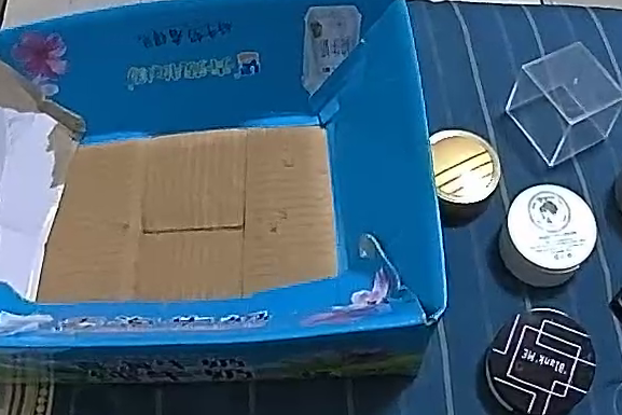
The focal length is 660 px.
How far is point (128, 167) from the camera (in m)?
0.545
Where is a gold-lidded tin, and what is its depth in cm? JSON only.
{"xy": [461, 169], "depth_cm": 52.1}
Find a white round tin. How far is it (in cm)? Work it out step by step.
Location: (549, 226)
Endpoints: (535, 287), (562, 187)
Size in the image = √((562 − 535)² + (287 − 187)²) = 104 px
True size ≈ 8.2 cm
Distance from the camera = focal length × true size ÷ size in the image = 660 × 8.2 ÷ 104 = 52.0 cm
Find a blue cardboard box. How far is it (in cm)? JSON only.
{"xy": [192, 196], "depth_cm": 53.4}
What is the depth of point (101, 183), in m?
0.538
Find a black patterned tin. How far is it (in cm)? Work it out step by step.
Location: (540, 370)
Endpoints: (503, 329), (578, 403)
Size in the image = √((578 − 503)² + (403 − 329)²) = 105 px
True size ≈ 7.7 cm
Distance from the camera = focal length × true size ÷ size in the image = 660 × 7.7 ÷ 105 = 48.4 cm
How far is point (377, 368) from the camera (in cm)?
45.6
